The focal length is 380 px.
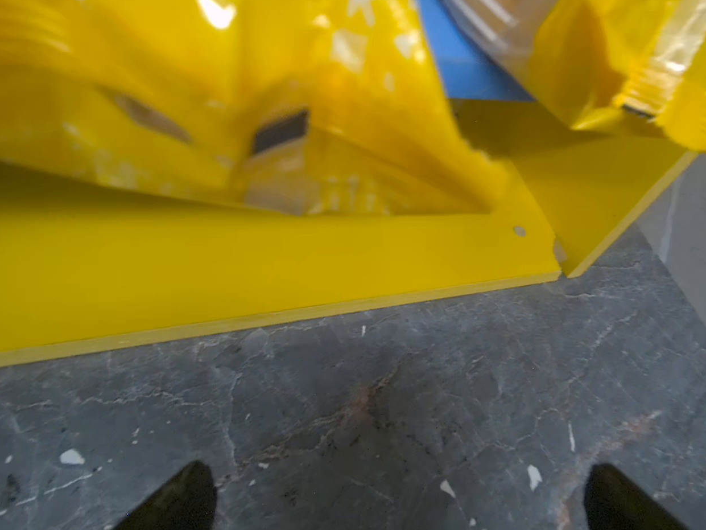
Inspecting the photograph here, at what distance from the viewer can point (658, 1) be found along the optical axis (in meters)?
0.084

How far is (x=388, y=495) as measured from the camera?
0.177 m

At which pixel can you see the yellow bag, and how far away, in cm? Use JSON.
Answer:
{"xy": [666, 68], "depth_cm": 9.3}

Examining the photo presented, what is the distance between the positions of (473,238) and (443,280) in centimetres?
4.3

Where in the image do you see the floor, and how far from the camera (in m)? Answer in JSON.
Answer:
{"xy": [413, 393], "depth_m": 0.205}

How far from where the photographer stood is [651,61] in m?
0.093

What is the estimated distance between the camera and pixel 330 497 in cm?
17.5

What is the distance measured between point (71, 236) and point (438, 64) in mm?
206

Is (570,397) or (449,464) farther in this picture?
(570,397)

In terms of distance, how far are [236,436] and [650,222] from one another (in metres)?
0.401

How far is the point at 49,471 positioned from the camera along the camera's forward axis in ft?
0.569

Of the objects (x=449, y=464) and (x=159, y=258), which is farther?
(x=159, y=258)

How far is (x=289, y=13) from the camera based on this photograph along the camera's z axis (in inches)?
2.01

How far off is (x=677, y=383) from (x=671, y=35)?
0.746 ft

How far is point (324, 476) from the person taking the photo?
180 mm

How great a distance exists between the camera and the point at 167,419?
0.188 meters

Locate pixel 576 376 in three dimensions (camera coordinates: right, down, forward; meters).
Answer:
(0.138, 0.065, 0.220)

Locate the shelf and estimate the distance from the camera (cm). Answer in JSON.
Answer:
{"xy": [234, 262], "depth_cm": 22.5}

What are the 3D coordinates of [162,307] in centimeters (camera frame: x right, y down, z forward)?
(-9.3, 2.0, 20.7)

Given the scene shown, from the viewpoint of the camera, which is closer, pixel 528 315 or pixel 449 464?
pixel 449 464
